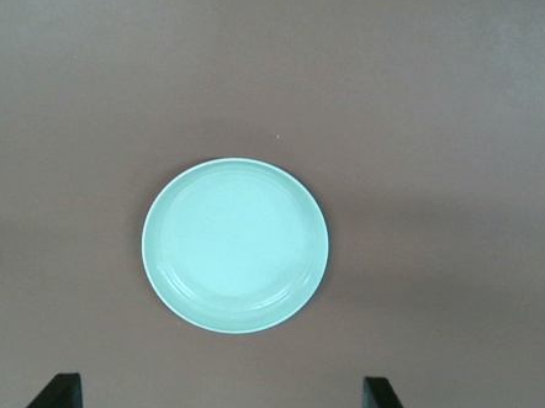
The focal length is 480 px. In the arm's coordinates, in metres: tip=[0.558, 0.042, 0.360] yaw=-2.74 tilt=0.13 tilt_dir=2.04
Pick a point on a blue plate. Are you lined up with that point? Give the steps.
Blue plate: at (234, 231)
Going straight down, the gripper lands at: (241, 188)
Gap right in the image ~ -0.008 m
Gap up in the image ~ -0.049 m
Image right, in the arm's axes = (cos(yaw), sin(yaw)) = (cos(-2.74), sin(-2.74)) = (-0.920, -0.391)
Image up, in the arm's axes = (-sin(yaw), cos(yaw)) = (0.391, -0.920)
Move = gap right * image right + gap up * image up = -0.008 * (-0.920, -0.391) + (-0.049) * (0.391, -0.920) = (-0.012, 0.048) m
Target = tip + move = (0.558, 0.042) + (-0.012, 0.048) = (0.546, 0.090) m
Length of the move = sqrt((-0.012)**2 + 0.048**2) = 0.049 m
Lined up (within 0.02 m)? 0.049 >= 0.02, so no
